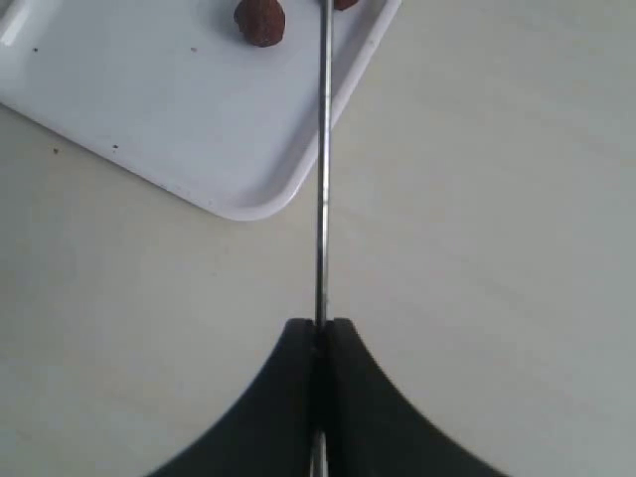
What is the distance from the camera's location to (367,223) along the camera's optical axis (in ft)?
0.796

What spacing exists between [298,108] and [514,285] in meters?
0.138

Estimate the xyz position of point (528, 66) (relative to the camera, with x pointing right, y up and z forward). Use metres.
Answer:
(0.108, 0.078, 0.252)

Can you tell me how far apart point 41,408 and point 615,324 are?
0.891 feet

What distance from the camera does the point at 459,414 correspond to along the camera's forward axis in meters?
0.224

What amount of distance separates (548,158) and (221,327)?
0.591ft

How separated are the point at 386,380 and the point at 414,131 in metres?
0.181

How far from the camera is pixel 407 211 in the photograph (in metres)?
0.242

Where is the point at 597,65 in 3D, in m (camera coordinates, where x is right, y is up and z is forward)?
(0.142, 0.078, 0.250)

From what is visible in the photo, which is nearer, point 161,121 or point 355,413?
point 355,413

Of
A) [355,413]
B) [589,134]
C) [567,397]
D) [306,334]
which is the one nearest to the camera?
[355,413]

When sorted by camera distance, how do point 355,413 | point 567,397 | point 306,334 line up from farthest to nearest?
point 567,397
point 306,334
point 355,413

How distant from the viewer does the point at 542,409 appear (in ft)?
0.730

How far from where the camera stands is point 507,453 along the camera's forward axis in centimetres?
22.0

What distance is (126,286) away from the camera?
24.3 centimetres

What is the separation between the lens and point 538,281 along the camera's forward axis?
233 millimetres

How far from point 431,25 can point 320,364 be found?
212mm

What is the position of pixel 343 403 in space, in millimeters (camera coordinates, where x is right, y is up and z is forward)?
(4, -30, 80)

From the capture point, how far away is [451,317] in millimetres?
232

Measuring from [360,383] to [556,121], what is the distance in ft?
0.689

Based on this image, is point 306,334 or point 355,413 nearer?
point 355,413

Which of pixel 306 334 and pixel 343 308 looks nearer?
pixel 306 334

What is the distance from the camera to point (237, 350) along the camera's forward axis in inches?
9.24
